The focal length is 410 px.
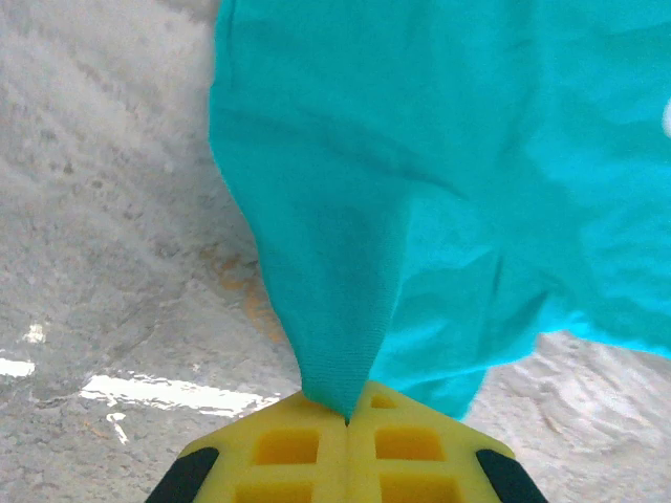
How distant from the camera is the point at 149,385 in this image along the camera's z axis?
0.138 m

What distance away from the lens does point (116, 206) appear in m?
0.125

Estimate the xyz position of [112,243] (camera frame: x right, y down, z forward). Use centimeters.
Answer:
(-7.1, -0.3, 12.7)

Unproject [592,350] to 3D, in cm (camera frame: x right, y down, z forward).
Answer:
(13.6, 5.3, 22.0)

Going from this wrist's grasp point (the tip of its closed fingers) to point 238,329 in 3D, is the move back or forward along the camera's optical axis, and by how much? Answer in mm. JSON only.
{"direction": "forward", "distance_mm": 53}

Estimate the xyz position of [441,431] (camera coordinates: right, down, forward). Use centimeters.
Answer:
(1.7, 3.0, 6.9)

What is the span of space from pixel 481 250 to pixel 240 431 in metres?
0.137

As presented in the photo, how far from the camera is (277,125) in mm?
139

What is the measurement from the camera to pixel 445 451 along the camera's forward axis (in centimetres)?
6.3

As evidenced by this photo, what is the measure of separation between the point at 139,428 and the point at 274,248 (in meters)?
0.077

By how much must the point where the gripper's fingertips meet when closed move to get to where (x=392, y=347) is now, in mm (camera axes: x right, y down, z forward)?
(19, 3, 71)

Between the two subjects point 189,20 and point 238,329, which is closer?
point 189,20

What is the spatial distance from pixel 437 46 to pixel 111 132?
11.8 centimetres

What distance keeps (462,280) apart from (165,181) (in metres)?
0.122

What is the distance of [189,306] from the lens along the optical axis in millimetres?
139

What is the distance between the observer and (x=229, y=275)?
0.465 ft

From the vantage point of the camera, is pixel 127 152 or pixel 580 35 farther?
pixel 580 35

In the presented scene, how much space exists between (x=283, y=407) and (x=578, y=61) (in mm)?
193

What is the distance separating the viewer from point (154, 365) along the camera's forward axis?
0.138m

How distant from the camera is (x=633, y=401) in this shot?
24.3 cm

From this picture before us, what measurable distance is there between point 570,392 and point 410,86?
0.182 m

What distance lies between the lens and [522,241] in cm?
18.5

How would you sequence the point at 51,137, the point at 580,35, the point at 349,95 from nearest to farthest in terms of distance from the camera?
the point at 51,137
the point at 349,95
the point at 580,35

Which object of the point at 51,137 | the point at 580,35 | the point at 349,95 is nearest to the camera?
the point at 51,137

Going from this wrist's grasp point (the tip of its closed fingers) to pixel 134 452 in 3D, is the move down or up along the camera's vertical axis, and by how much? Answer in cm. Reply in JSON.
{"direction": "down", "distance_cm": 3.4}

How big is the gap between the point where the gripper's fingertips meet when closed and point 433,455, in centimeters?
2.9

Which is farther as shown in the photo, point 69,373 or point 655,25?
point 655,25
